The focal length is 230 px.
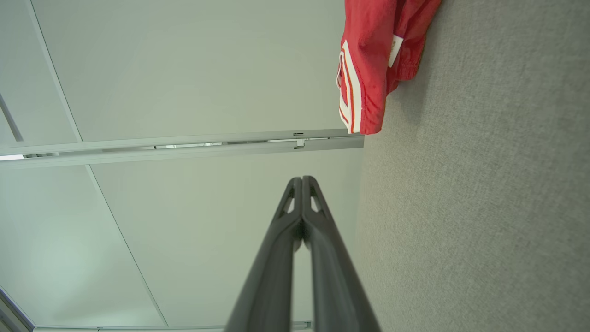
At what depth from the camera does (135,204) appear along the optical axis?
76.3 cm

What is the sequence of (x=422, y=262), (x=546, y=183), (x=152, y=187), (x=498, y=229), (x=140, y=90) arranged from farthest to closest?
(x=152, y=187) → (x=140, y=90) → (x=422, y=262) → (x=498, y=229) → (x=546, y=183)

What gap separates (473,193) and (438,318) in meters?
0.121

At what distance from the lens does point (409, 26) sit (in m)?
0.186

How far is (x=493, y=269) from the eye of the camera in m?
0.134

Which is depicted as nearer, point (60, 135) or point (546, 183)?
point (546, 183)

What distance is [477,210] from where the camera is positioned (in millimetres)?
143

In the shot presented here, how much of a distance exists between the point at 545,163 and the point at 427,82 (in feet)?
0.333

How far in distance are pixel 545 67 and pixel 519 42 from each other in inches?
0.76

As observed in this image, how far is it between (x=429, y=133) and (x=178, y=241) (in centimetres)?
91.1

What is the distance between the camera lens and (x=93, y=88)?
601mm

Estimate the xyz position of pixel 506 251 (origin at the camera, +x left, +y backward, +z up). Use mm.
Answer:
(-123, -125, -50)

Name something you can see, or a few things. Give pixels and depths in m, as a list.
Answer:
- jersey (368, 60): 0.201 m

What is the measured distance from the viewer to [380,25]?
182 mm

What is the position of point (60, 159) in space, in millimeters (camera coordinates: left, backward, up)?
(716, -666, 16)

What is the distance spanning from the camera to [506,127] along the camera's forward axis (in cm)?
11.9

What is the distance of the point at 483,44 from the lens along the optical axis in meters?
0.128

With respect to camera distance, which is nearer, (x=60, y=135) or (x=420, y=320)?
(x=420, y=320)
